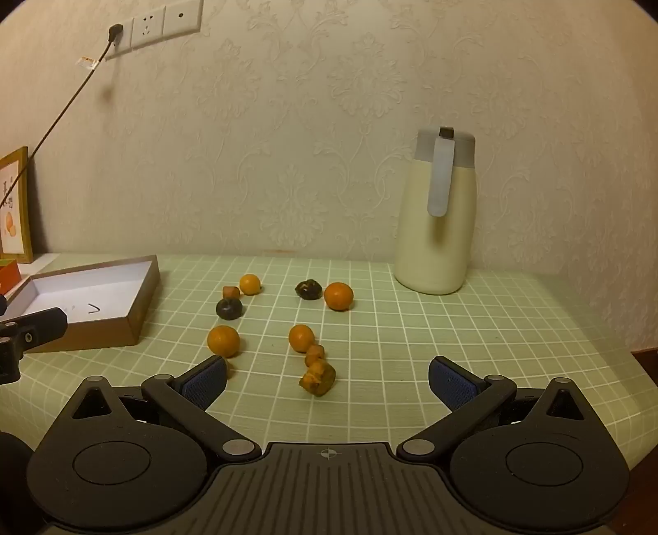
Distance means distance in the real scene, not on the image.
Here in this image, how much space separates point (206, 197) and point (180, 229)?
0.101 m

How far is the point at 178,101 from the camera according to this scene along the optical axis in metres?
0.489

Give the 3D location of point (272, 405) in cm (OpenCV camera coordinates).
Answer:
(-5.8, 12.4, 29.4)

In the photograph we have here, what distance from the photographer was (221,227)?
613 millimetres

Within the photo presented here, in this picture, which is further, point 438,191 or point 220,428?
point 438,191

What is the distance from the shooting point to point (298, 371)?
0.342 m

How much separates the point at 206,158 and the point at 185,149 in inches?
2.12

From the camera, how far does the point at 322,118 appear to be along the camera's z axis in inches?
19.94

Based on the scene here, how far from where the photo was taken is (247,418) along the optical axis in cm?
27.6

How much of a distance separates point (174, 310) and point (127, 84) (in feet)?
1.704

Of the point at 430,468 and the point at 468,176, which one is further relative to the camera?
the point at 468,176

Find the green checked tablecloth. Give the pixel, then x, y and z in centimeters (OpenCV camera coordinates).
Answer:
(411, 350), at (10.5, 8.5, 37.6)

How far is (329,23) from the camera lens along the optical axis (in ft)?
1.360

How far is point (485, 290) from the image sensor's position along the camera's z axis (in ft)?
1.708

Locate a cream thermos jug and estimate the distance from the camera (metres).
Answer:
(438, 214), 0.393 metres

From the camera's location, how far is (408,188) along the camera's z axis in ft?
1.531

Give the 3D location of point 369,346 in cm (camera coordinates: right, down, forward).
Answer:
(5.1, 8.0, 38.4)

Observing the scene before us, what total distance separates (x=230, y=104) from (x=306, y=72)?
0.156 meters

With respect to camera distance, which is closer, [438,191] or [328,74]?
[438,191]

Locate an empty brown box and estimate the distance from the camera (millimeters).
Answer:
[95, 301], 438 millimeters
